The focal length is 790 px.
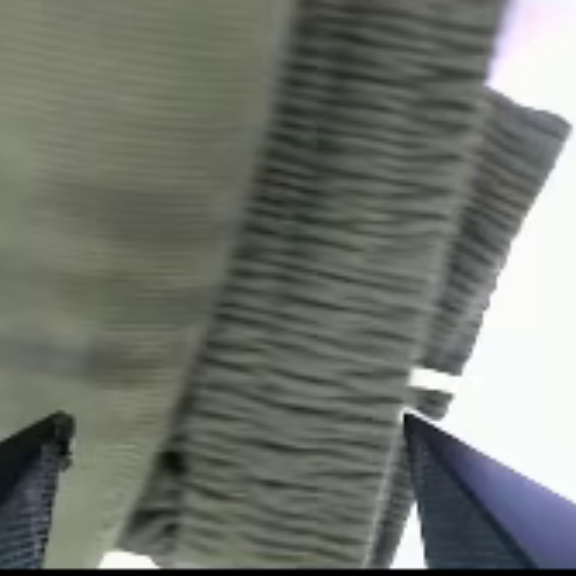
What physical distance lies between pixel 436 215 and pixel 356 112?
2.9cm

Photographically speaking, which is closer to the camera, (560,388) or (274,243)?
(274,243)

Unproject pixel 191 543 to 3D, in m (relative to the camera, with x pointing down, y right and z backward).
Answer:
(0.071, -0.027, -0.217)

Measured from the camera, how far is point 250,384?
0.20 m

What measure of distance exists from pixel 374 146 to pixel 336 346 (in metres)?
0.05

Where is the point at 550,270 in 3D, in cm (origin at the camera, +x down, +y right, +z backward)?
(-0.5, 7.9, -24.8)

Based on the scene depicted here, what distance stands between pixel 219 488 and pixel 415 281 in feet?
0.25

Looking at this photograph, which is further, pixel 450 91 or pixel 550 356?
pixel 550 356

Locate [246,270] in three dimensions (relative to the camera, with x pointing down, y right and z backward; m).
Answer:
(-0.004, -0.010, -0.190)

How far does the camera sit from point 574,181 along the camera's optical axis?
0.775ft

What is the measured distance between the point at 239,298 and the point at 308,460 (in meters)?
0.05

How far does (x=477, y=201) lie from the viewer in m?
0.21

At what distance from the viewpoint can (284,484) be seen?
0.670ft

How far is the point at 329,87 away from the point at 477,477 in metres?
0.09

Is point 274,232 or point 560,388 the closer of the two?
point 274,232

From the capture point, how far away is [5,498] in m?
0.12

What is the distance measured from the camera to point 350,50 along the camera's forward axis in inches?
7.01

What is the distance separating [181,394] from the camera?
201mm

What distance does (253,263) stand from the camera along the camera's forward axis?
7.46 inches

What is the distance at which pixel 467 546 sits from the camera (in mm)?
136
